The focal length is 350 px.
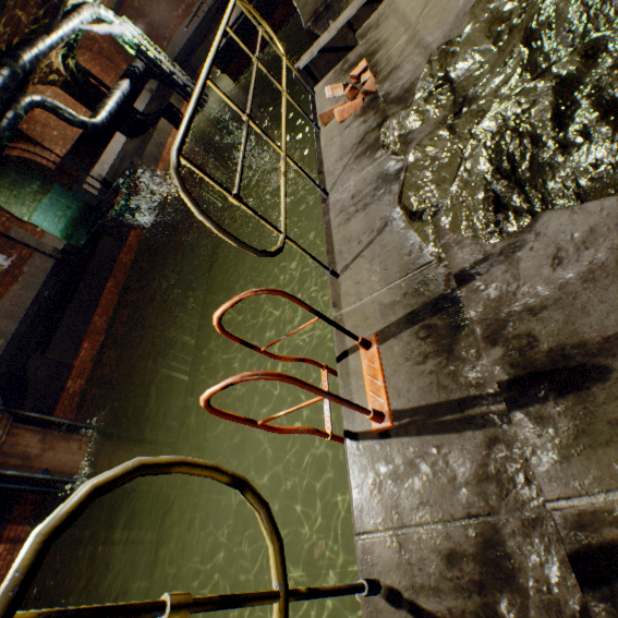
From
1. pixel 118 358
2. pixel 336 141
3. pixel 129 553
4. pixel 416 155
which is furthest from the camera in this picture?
pixel 118 358

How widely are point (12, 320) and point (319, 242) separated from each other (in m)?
10.3

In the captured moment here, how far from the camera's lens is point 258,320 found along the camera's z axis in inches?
510

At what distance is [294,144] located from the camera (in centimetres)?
1692

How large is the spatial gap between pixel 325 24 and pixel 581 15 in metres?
6.79

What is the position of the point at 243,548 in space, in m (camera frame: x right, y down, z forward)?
(-1.61, 5.92, 8.82)

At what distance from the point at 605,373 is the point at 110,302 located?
1305cm

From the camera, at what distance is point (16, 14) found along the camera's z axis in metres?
10.0

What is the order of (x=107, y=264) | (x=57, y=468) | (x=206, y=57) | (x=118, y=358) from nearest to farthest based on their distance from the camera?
1. (x=57, y=468)
2. (x=118, y=358)
3. (x=107, y=264)
4. (x=206, y=57)

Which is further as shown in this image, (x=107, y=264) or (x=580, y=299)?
(x=107, y=264)

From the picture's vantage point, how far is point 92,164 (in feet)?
54.2

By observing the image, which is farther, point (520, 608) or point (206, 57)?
point (206, 57)

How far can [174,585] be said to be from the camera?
913cm

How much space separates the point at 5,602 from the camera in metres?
0.70

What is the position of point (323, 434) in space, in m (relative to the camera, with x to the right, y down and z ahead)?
(0.08, 0.68, 1.93)

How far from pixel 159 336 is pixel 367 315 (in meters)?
11.9

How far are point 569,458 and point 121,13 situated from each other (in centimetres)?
3226

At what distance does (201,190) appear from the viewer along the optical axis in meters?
18.2

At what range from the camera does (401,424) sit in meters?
1.70

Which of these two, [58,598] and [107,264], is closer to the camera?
[58,598]

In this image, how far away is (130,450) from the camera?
8.45 m

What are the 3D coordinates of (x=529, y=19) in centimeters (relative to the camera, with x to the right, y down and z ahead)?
(117, -154, 178)

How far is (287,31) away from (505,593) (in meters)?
17.8
